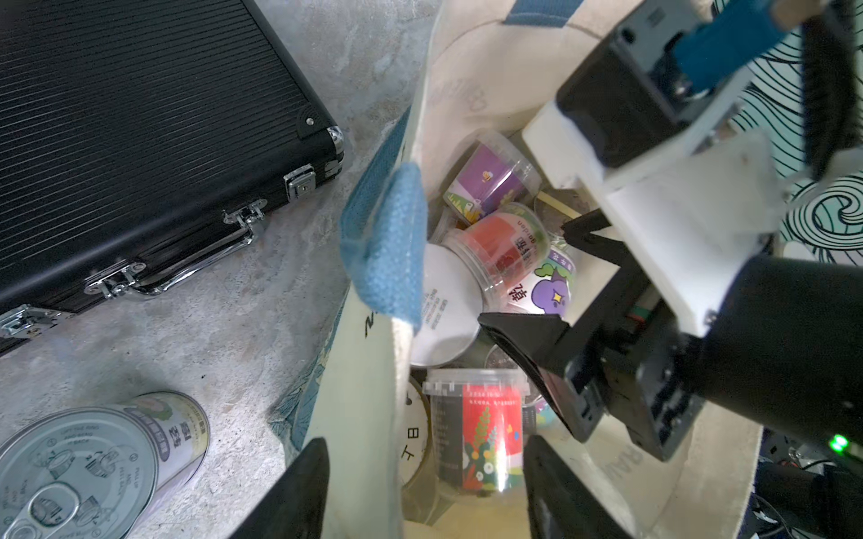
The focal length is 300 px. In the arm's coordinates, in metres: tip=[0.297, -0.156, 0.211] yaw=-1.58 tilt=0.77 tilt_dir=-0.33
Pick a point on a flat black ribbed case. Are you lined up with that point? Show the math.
Flat black ribbed case: at (140, 116)
Spot straight below the gripper: (361, 388)
Gap right in the image ≈ -0.174 m
Gap up in the image ≈ 0.184 m
Image right, in the arm's axes = (cos(yaw), sin(yaw)) = (cos(-1.58), sin(-1.58)) = (-0.009, -1.000)
Image up, in the arm's axes = (-sin(yaw), cos(yaw)) = (1.000, -0.009)
Move = gap right × image right + gap up × image up = -0.174 × (-0.009, -1.000) + 0.184 × (1.000, -0.009) = (0.186, 0.172) m
Target = tip + move = (0.297, -0.156) + (0.186, 0.172) = (0.483, 0.016) m
Distance to move = √(0.186² + 0.172²) = 0.253 m
Lined up (within 0.02 m)? 0.253 ≥ 0.02, so no
